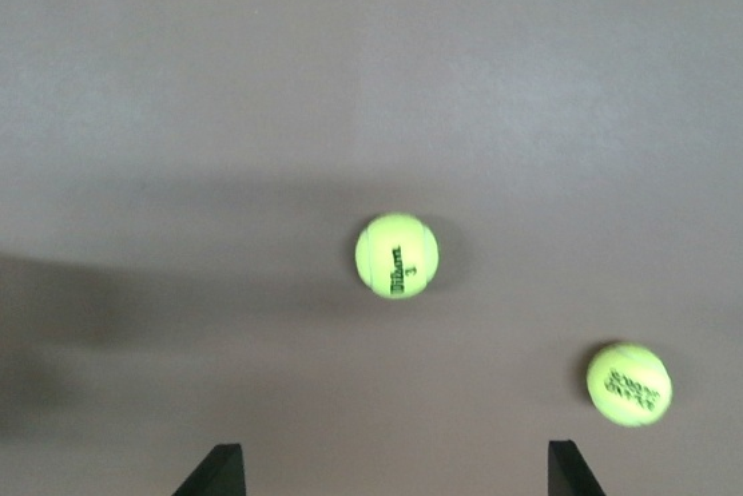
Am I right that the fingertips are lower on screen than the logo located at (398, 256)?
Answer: yes
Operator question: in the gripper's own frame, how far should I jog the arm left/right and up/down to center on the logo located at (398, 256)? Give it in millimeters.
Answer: 12 millimeters to the left and 38 millimeters up
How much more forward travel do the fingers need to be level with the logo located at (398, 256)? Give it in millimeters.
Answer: 246 millimeters
